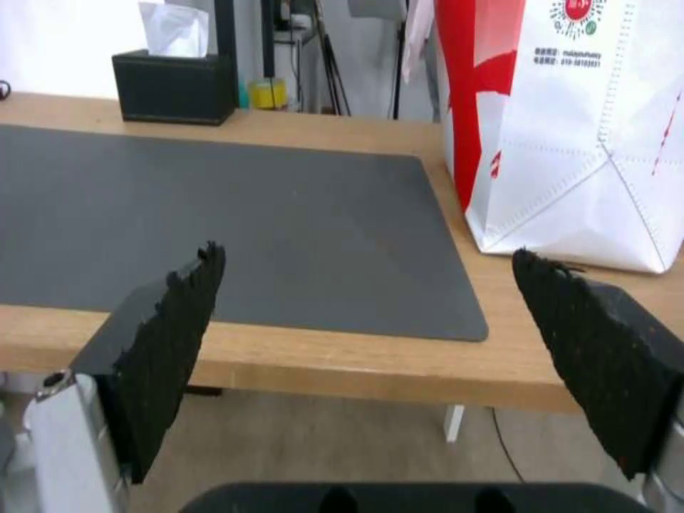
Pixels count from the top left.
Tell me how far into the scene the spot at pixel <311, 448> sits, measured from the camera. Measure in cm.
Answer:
115.5 centimetres
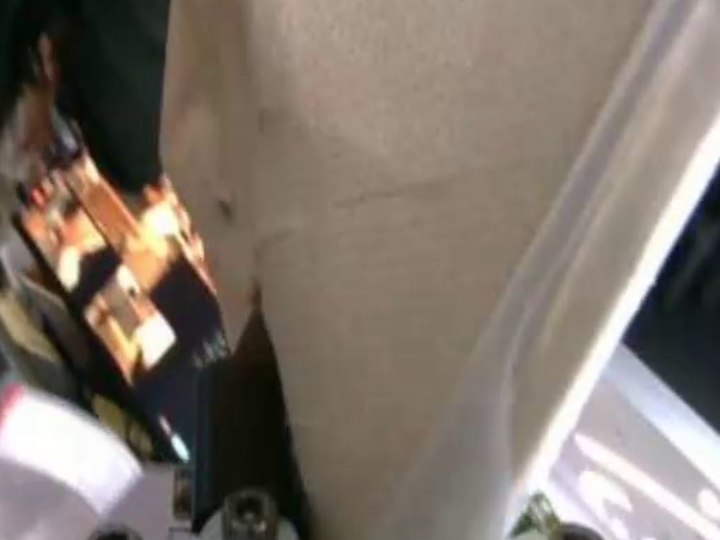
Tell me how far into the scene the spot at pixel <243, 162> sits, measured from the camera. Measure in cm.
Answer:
12.2 centimetres
